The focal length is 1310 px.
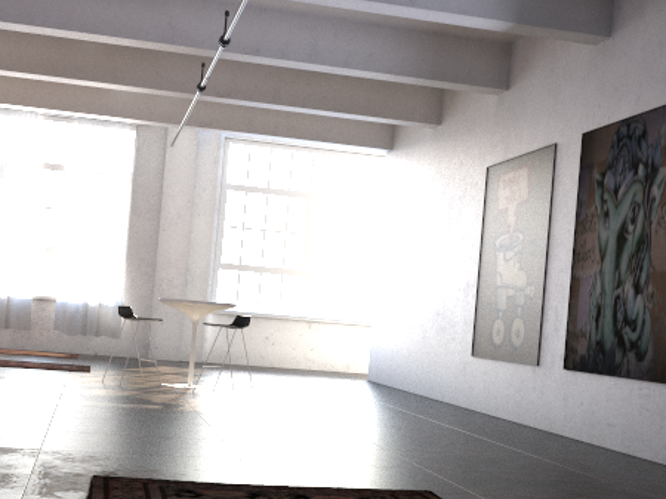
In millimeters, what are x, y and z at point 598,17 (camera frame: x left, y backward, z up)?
(-2275, -11167, 1995)

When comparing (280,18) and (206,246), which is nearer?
(280,18)

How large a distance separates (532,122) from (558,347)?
259 centimetres

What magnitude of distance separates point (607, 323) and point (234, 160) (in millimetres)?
12552

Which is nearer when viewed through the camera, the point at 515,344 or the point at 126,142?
the point at 515,344

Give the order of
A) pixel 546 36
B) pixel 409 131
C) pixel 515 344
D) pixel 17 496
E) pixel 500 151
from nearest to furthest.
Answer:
1. pixel 17 496
2. pixel 546 36
3. pixel 515 344
4. pixel 500 151
5. pixel 409 131

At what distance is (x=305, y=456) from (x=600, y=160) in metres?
4.45

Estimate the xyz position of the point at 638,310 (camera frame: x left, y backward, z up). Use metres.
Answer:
(-2.37, -9.99, -0.47)

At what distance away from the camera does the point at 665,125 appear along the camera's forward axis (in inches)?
387

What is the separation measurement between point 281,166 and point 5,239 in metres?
4.60

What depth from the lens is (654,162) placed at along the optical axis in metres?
9.96

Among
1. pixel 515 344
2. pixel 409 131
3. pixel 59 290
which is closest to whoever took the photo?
pixel 515 344

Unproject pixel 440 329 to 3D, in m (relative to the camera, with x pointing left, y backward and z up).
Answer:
(-1.31, -15.92, -0.97)

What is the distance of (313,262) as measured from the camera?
73.9 feet

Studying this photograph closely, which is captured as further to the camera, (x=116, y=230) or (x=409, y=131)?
(x=116, y=230)

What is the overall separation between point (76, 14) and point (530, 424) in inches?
235

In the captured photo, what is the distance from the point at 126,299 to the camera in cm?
2167

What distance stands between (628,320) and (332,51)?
16.4 ft

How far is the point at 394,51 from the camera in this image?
13.9 m

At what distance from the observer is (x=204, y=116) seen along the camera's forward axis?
63.1 ft

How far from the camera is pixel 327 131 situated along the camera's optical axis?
19548 millimetres

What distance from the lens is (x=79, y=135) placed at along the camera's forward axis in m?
21.6

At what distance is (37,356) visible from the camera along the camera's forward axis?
19422 millimetres
